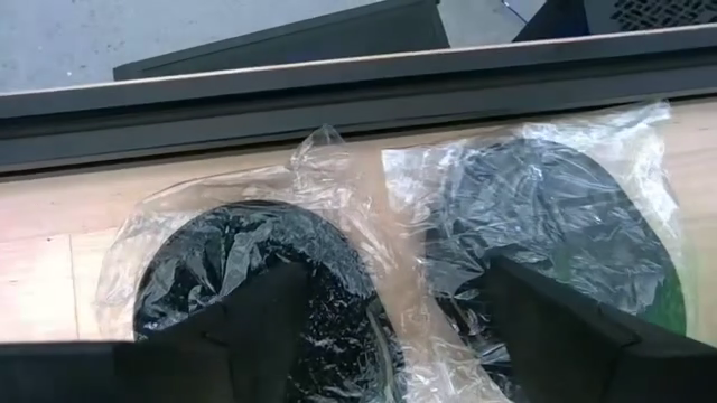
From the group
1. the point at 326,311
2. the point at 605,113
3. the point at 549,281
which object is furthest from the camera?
the point at 605,113

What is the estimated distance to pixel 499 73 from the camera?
0.381 feet

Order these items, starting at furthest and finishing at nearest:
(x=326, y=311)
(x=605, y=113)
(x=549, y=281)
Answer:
(x=605, y=113) → (x=326, y=311) → (x=549, y=281)

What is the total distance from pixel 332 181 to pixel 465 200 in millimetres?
46

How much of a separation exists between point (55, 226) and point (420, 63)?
5.20 inches

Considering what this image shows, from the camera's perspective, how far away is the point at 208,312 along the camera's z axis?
7.0 cm

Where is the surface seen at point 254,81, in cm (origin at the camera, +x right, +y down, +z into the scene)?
(-3.2, -3.8, 11.0)

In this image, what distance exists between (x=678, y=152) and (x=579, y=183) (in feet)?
0.133

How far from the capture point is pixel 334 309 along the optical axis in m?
0.110

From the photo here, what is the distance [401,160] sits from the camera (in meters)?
0.126

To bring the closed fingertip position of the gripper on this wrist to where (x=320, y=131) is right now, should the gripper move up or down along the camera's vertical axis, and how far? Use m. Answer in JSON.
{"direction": "up", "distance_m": 0.043}

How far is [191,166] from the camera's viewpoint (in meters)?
0.123

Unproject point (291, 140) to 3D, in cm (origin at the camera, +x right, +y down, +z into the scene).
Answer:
(-2.3, -2.2, 12.0)

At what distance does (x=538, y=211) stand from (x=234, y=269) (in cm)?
10.3

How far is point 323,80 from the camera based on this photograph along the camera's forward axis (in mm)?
111

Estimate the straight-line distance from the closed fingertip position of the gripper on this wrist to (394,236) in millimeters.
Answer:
15

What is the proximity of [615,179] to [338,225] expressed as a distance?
10.0 cm

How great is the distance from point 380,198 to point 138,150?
0.259ft

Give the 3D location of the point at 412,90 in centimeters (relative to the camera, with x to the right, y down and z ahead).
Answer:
(1.6, -3.6, 11.4)

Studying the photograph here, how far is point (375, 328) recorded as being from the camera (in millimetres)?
110

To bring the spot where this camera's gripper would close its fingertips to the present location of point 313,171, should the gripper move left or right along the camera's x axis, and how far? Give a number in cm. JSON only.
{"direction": "left", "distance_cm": 2.6}

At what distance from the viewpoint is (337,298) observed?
110mm

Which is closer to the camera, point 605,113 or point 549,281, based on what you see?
point 549,281

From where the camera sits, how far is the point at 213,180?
0.403 feet

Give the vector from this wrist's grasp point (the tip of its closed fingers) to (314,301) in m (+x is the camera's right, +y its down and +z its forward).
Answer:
(-0.024, 0.010, 0.000)

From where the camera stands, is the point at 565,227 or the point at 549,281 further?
the point at 565,227
